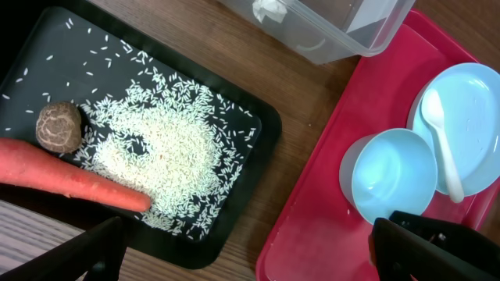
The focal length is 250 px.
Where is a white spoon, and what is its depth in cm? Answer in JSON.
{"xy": [433, 112], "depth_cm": 34.6}
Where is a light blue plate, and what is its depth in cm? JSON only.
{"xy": [466, 84], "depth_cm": 36.1}
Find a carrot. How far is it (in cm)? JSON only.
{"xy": [32, 170], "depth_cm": 22.0}
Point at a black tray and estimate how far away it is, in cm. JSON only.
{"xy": [191, 254], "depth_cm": 28.6}
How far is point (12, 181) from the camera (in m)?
0.217
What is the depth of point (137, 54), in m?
0.263
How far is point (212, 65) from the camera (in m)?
0.285
